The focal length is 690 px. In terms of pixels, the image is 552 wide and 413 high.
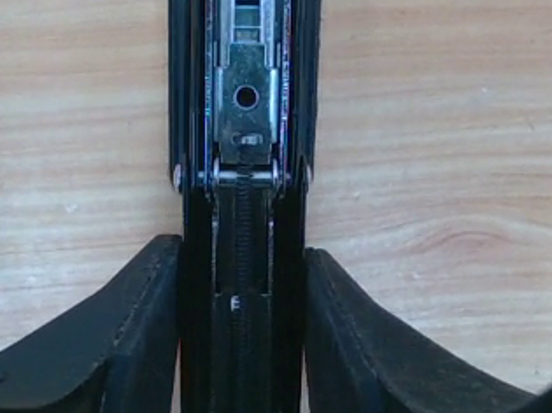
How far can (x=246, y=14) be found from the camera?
0.417 feet

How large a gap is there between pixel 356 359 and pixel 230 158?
2.21 inches

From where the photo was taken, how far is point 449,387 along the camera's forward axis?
0.255ft

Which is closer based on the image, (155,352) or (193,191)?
(155,352)

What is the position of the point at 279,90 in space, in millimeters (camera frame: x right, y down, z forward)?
(1, -22, 130)

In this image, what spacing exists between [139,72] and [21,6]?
30mm

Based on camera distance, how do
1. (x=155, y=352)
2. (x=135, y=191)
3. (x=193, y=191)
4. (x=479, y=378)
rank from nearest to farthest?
(x=479, y=378) → (x=155, y=352) → (x=193, y=191) → (x=135, y=191)

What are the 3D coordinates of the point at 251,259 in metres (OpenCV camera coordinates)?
(-0.005, 0.010, 0.135)

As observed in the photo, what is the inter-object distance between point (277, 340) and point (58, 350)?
59mm

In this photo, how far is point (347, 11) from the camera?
0.510ft

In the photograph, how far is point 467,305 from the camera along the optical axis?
166 mm

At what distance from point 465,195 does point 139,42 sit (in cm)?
8.3

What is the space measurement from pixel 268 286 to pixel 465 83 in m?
0.068

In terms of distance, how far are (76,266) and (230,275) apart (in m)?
0.042

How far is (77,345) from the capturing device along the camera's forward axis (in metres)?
0.088

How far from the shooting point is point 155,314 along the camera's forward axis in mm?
111

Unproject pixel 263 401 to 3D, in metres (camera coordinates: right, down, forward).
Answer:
(-0.003, 0.039, 0.137)

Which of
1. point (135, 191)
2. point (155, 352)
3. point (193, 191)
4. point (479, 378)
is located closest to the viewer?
point (479, 378)

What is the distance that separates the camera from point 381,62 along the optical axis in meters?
0.157

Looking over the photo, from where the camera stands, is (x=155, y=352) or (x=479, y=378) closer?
(x=479, y=378)

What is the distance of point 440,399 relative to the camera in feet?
0.237

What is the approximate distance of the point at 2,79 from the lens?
0.149 metres
